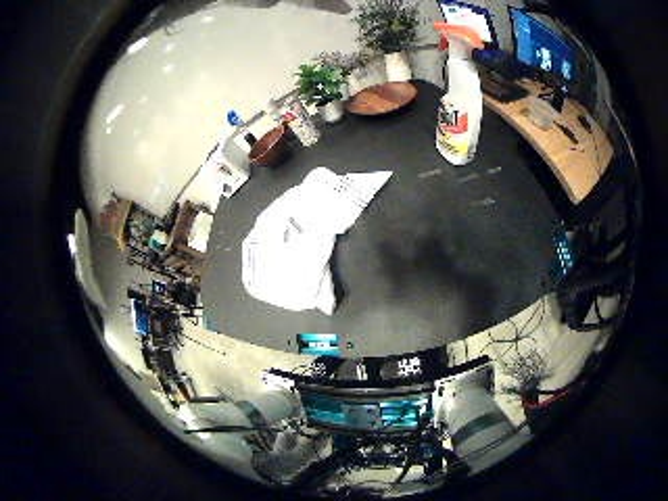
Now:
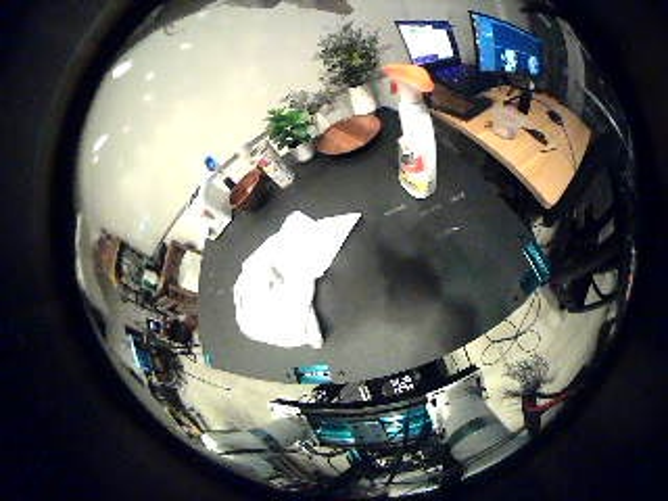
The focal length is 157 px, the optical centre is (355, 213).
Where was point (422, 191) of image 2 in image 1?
[461, 155]
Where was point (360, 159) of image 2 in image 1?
[391, 124]
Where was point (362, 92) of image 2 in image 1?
[398, 60]
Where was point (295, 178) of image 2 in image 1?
[321, 137]
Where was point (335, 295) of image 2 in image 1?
[354, 256]
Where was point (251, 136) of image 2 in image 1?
[279, 94]
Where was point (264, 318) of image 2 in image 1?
[272, 275]
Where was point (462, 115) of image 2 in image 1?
[498, 97]
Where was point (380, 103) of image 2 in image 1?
[415, 75]
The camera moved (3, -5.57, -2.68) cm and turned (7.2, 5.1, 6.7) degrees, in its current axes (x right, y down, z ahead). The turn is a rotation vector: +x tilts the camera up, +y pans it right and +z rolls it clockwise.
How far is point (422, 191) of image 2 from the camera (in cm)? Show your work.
Match in image 1: (461, 155)
Lens distortion: too large to triangulate
Depth: about 33.7 cm
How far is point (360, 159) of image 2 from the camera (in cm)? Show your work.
Match in image 1: (391, 124)
Lens distortion: too large to triangulate
Depth: about 52.1 cm
